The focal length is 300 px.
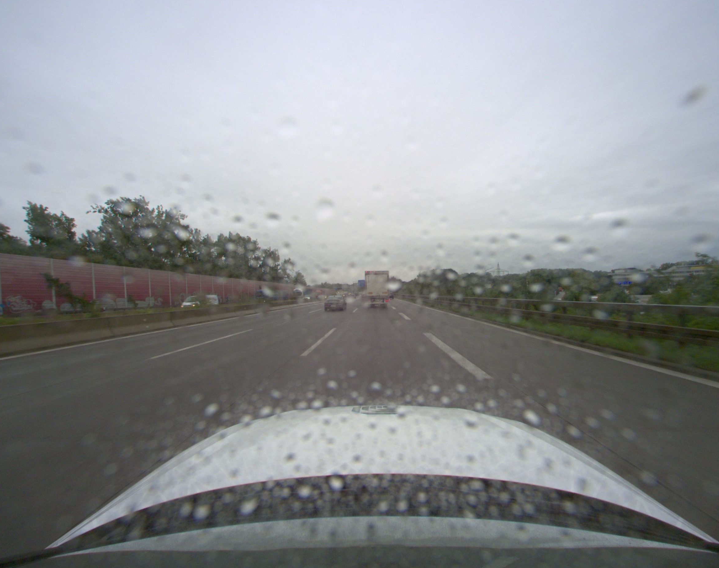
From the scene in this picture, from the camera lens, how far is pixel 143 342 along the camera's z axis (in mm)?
10430

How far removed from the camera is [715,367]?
494 centimetres

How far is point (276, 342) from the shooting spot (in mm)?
10033

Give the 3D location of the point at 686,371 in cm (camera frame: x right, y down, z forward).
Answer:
(610, 160, 525)

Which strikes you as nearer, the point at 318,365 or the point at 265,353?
the point at 318,365

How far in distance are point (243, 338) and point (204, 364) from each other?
14.0ft

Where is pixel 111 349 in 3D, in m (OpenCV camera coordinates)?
(-7.51, 1.98, 9.38)

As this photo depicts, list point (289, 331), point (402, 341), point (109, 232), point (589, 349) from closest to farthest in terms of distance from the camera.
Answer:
point (589, 349) → point (402, 341) → point (289, 331) → point (109, 232)

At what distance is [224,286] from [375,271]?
43.5 meters

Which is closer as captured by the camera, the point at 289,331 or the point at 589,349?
the point at 589,349

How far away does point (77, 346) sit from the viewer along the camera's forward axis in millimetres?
10144

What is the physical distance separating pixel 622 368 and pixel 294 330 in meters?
11.1

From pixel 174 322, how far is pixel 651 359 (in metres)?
18.6

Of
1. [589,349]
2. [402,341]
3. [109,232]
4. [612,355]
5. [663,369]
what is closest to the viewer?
[663,369]

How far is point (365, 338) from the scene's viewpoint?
10301mm

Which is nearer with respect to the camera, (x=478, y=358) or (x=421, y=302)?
(x=478, y=358)

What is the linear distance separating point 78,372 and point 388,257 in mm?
26494

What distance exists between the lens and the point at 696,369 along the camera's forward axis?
201 inches

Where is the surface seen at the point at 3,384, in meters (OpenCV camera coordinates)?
(-6.63, 1.85, 5.83)

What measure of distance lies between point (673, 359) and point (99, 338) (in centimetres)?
1703

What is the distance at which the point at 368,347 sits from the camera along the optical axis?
8.43 meters

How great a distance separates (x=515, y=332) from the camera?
36.2 feet

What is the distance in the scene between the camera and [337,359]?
7.06 meters
